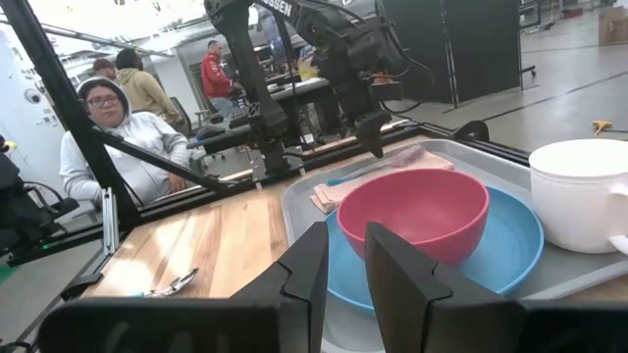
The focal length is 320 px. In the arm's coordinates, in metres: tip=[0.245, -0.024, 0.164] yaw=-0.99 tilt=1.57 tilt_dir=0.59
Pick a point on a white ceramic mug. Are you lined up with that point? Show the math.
White ceramic mug: at (579, 167)
Going straight down, the gripper lands: below the picture
Error right in the picture ≈ 0.215 m
Error up in the picture ≈ 0.178 m
Picture right, in the arm's axes = (cos(yaw), sin(yaw)) = (cos(-0.99), sin(-0.99)) = (0.549, -0.836)
Picture up, in the arm's axes = (-sin(yaw), cos(yaw)) = (0.836, 0.549)
Move = error right × picture right + error up × picture up = 0.215 × (0.549, -0.836) + 0.178 × (0.836, 0.549) = (0.267, -0.082) m
Target = tip + move = (0.245, -0.024) + (0.267, -0.082) = (0.512, -0.106) m
Length of the move = √(0.267² + (-0.082)²) = 0.279 m
Lined up (within 0.02 m)? 0.279 ≥ 0.02, so no
